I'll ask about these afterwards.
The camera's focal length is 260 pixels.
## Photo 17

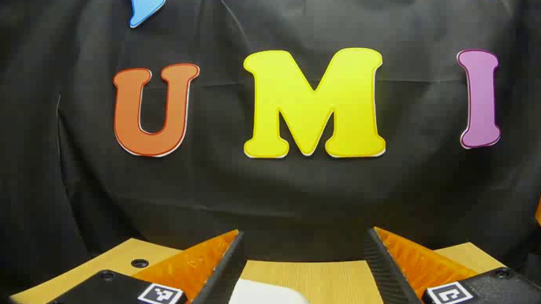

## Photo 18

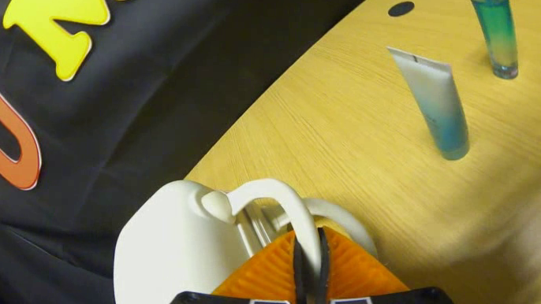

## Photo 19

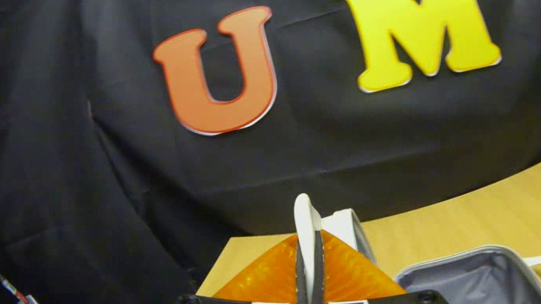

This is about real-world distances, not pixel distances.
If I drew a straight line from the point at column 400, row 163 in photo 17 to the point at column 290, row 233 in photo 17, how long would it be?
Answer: 336 mm
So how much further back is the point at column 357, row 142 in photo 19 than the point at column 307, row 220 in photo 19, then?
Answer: 360 mm
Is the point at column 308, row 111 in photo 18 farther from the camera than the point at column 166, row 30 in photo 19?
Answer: Nope
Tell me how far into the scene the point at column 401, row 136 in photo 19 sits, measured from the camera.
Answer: 463 mm
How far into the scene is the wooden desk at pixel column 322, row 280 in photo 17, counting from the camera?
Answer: 512 mm
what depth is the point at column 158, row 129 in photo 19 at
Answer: 587 mm
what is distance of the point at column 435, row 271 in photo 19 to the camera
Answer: 287 mm
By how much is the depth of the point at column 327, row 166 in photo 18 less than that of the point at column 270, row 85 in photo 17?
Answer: 298 mm
